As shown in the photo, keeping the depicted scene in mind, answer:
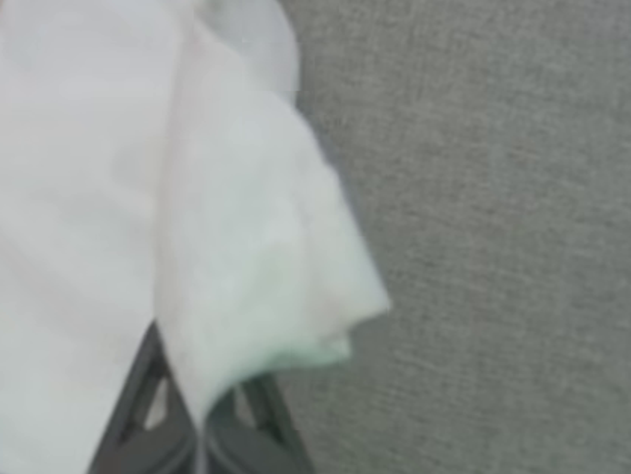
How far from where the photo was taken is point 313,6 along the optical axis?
0.616ft

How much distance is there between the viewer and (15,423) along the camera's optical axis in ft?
0.39

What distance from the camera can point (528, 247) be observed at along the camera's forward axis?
0.589 feet

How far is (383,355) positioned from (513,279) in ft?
0.12

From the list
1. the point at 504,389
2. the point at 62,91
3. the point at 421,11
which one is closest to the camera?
the point at 62,91

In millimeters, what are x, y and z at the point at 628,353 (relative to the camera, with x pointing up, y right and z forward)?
(-26, 70, 177)

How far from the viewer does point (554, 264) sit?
0.18 metres

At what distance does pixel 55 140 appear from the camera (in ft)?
0.39

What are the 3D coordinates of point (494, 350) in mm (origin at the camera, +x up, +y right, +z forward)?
(-25, 39, 172)

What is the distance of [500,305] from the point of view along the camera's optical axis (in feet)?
0.57

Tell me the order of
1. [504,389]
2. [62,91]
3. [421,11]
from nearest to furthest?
[62,91], [504,389], [421,11]

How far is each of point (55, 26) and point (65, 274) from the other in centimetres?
4.2

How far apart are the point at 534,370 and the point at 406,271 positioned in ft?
0.12

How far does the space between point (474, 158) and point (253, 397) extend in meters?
0.11

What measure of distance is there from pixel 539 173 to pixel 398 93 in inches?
1.49

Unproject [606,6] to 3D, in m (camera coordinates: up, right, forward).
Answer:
(0.057, 0.072, 0.202)

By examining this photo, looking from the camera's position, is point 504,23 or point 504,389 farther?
point 504,23

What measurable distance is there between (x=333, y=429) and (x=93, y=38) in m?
0.09

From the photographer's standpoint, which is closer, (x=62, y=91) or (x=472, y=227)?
(x=62, y=91)

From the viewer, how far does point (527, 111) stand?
7.46 inches

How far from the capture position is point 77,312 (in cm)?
11.8

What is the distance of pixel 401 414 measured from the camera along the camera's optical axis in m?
0.17
